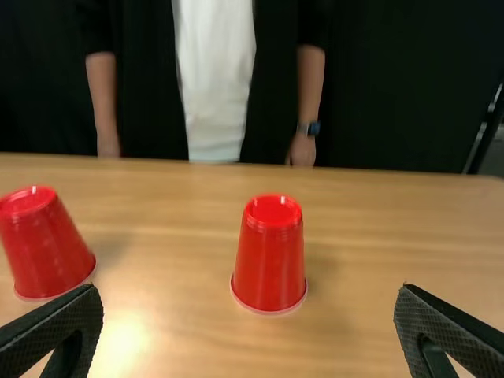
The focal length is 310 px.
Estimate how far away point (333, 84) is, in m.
0.807
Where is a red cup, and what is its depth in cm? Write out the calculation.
Location: (268, 283)
Edge pixels: (268, 195), (268, 313)
Apparent span = 313 - 195 = 118 px
Physical span ~ 13.2 cm
Distance = focal length * physical span / apparent span = 310 * 13.2 / 118 = 34.7 cm
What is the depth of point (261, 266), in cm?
32.2
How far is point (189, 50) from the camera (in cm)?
60.4
